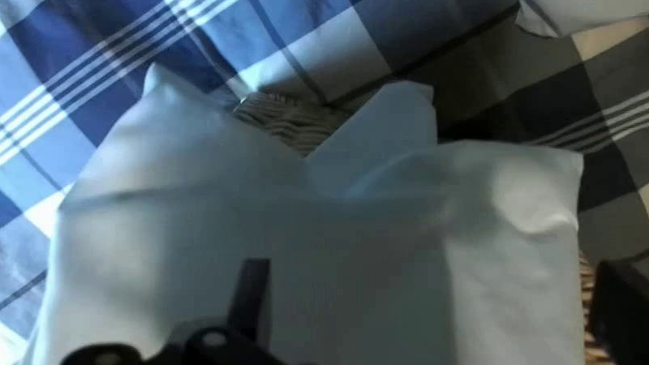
[request] which one closer to camera, the point at (43, 22) or the point at (121, 283)?
[reply] the point at (121, 283)
[request] The point at (107, 95) and the point at (43, 22): distance in millimetres?
[reply] 93 millimeters
[request] does the point at (65, 41) sit further than 430 millimeters away from the lens
Yes or no?
[reply] yes
[request] Compute the depth of the point at (465, 1) in camera coordinates. Give it in millimetres.
[reply] 560 millimeters
[request] i need the depth for the point at (418, 72)
Give it in millimetres.
[reply] 594 millimeters
[request] Work out how far the point at (40, 40) is from the camera's viewpoint. Give it in millimetres.
[reply] 620 millimeters
[request] the depth at the point at (107, 95) in millimetres?
[reply] 630 millimeters
